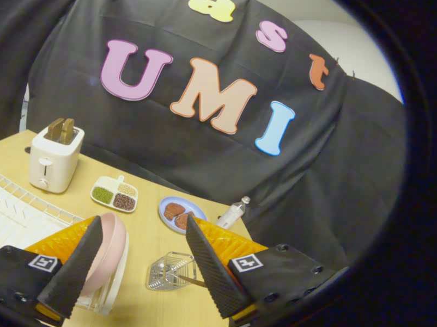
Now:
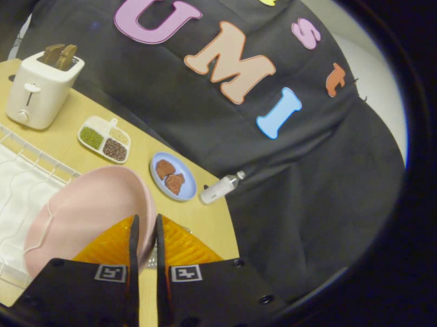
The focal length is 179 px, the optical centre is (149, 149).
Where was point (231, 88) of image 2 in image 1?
[221, 122]
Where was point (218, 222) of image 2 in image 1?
hidden
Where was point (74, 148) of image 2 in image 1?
[89, 205]
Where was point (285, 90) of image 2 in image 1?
[273, 104]
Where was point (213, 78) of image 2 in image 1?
[201, 117]
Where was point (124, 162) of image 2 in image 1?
[133, 211]
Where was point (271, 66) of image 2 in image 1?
[251, 86]
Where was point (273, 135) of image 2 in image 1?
[275, 151]
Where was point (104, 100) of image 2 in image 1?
[110, 160]
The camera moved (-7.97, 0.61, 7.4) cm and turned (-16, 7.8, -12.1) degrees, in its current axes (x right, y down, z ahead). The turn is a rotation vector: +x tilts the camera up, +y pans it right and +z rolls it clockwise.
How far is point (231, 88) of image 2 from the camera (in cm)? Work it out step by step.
In image 1: (221, 122)
Lens distortion: too large to triangulate
Estimated depth ~ 65.6 cm
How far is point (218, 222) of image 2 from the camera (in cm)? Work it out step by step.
In image 1: hidden, so can't triangulate
Estimated depth ~ 58.6 cm
